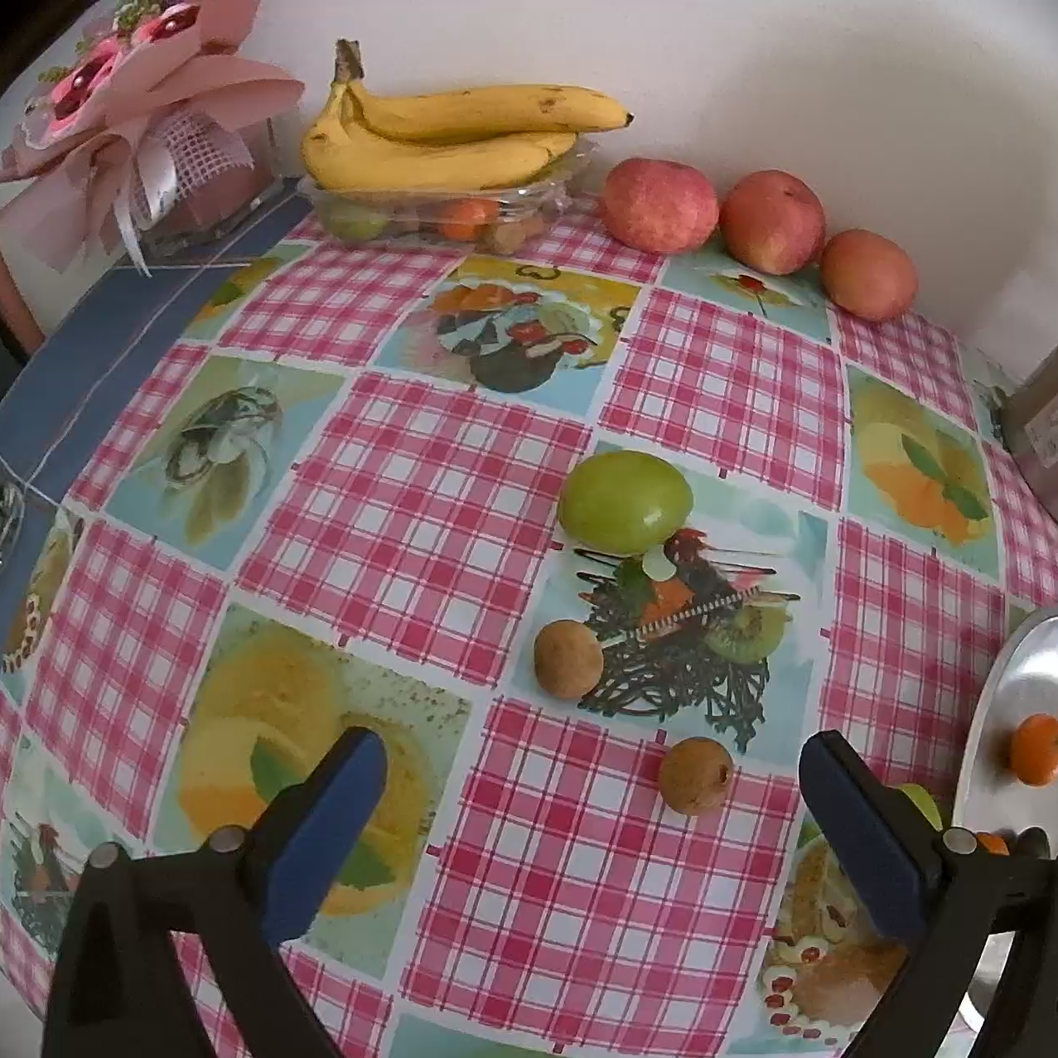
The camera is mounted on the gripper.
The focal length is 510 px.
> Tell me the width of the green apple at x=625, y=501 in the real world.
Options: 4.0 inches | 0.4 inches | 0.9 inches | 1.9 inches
1.9 inches
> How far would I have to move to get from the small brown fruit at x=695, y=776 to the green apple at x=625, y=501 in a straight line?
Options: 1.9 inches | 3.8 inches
3.8 inches
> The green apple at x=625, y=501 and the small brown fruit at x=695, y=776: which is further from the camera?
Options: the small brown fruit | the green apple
the green apple
